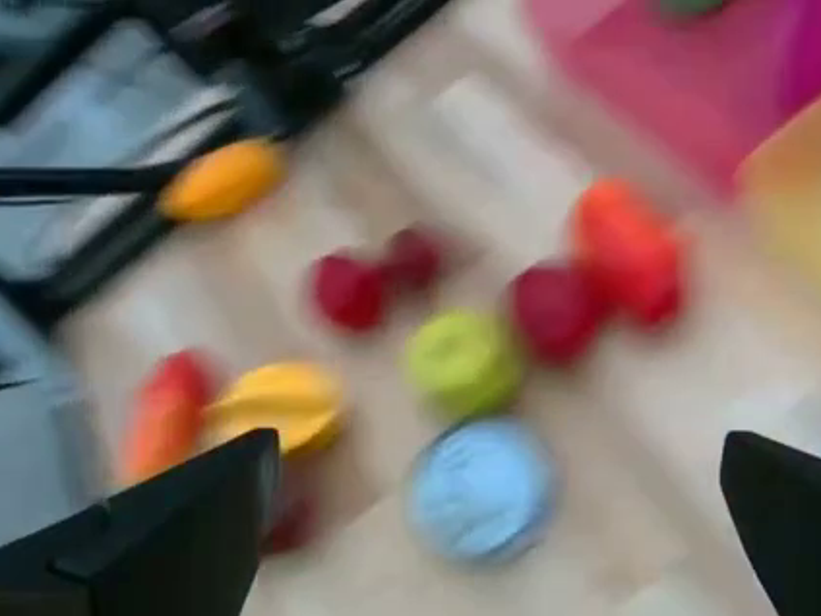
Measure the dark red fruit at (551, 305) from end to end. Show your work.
Actual size ≈ 6.4 cm
Edge pixels: (527, 272), (584, 350)
Apparent size = √((584 − 527)² + (350 − 272)²) = 97 px
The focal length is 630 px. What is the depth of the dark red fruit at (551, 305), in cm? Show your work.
Depth = focal length × actual size ÷ apparent size = 630 × 6.4 ÷ 97 = 41.6 cm
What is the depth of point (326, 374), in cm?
51.7
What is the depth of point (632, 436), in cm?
40.2
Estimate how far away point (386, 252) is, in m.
0.501
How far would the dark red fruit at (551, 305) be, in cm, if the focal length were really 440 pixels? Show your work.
Depth = focal length × actual size ÷ apparent size = 440 × 6.4 ÷ 97 = 29.0 cm
